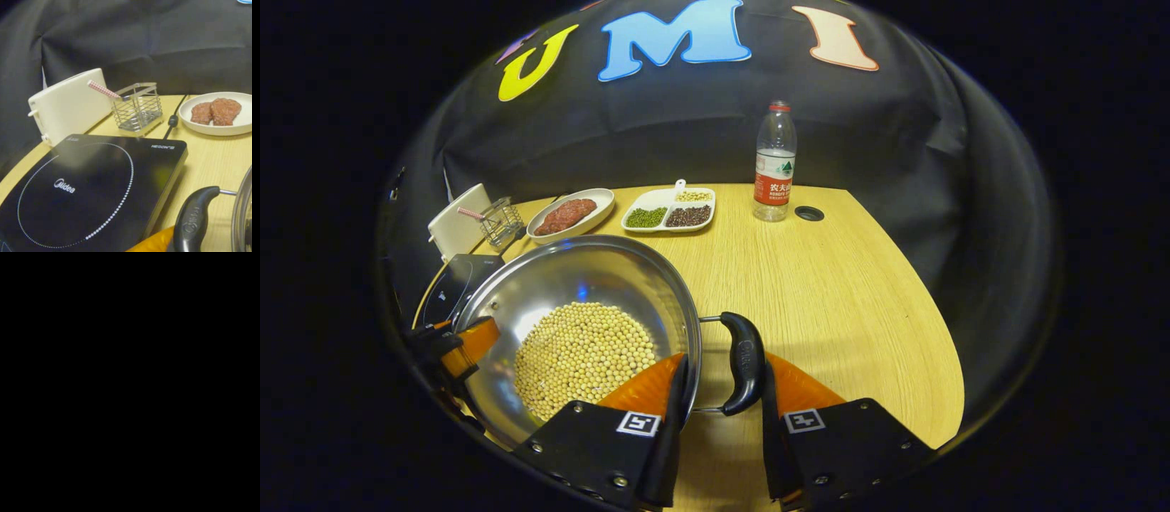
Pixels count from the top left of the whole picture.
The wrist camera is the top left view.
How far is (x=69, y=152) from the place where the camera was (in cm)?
32.8

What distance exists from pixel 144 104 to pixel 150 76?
25.1 centimetres

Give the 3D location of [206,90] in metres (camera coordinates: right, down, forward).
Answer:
(0.237, -0.132, 0.508)

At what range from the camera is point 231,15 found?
1.176 ft

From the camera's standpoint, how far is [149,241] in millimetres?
105

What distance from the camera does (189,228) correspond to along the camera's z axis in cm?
9.9

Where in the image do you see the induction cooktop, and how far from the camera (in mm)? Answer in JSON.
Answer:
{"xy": [79, 194], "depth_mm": 213}

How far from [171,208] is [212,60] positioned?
1.514 ft

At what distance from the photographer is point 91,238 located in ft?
0.490

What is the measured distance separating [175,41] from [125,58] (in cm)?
19.9

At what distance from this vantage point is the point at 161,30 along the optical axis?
1.669 ft

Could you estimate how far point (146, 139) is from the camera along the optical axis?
0.280 metres

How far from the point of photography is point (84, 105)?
0.508m

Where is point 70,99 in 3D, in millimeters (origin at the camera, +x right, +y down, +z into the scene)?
(-156, -80, 469)

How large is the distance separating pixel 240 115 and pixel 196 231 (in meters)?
0.346

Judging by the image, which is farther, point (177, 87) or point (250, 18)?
point (177, 87)

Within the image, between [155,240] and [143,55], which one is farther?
[143,55]

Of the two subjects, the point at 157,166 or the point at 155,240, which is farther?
the point at 157,166
